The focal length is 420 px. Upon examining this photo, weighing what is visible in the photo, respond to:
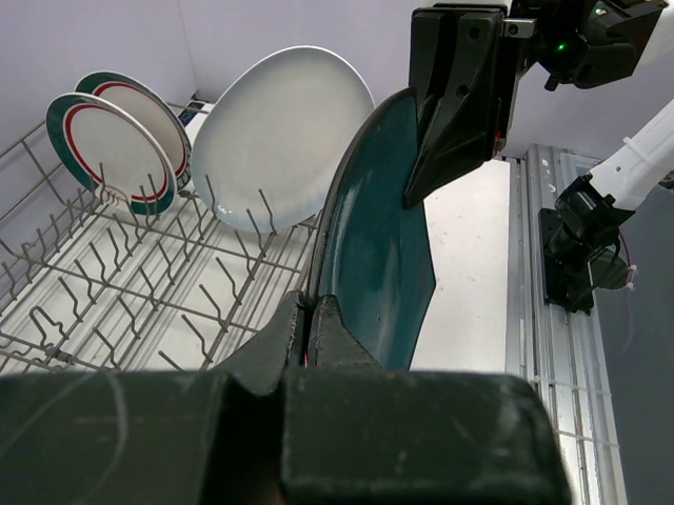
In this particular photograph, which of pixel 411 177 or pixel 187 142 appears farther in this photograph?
pixel 187 142

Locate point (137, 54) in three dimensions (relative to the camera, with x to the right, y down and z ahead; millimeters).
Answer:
(-346, -365, 739)

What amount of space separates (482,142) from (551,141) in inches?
26.24

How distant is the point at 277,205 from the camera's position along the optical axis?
609 mm

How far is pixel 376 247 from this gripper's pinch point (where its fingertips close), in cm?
7.3

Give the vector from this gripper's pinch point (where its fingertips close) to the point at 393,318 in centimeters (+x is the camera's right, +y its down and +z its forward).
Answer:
(4.3, 1.9, 9.1)

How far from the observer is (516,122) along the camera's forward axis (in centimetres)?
82.8

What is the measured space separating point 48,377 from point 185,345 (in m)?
0.55

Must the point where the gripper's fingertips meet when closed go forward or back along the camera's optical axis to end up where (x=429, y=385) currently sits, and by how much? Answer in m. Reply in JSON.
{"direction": "back", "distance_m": 0.116}

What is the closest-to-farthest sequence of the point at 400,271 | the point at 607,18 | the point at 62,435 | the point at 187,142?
the point at 62,435, the point at 400,271, the point at 607,18, the point at 187,142

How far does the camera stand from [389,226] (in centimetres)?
23.0

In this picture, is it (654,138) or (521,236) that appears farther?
(521,236)

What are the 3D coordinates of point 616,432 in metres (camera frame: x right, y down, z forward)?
(0.358, 0.220, 0.508)

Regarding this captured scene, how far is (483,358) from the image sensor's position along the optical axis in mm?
563

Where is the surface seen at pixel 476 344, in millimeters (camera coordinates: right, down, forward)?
(206, 123, 576)

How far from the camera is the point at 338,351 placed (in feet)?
0.30

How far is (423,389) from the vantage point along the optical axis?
33 millimetres

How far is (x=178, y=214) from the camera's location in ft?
2.17

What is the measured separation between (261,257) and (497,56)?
0.44 m

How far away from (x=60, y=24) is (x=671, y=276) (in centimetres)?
100.6

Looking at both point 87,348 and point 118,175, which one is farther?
point 118,175

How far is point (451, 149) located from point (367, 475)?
0.28 m

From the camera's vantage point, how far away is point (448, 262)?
2.177ft

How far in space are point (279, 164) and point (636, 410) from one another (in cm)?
57.2

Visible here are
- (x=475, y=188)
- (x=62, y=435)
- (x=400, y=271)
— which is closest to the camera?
(x=62, y=435)

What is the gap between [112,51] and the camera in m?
0.68

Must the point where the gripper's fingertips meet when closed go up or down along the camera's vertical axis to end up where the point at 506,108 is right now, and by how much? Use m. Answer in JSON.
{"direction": "up", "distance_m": 0.120}
